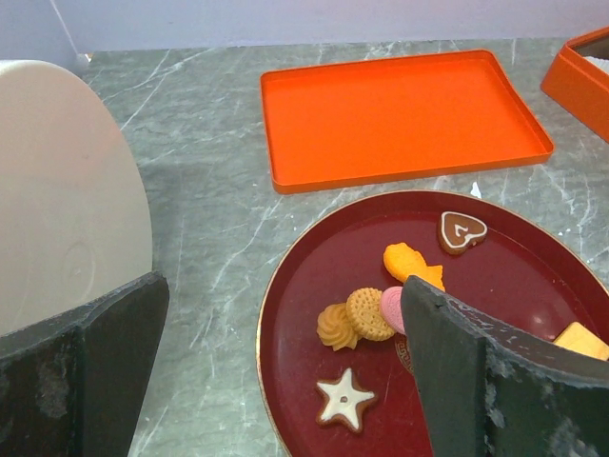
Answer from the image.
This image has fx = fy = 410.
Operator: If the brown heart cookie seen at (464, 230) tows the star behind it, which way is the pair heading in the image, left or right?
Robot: right
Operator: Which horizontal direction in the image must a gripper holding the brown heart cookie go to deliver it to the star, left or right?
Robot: left
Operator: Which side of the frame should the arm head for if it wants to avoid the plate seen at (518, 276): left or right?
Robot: left
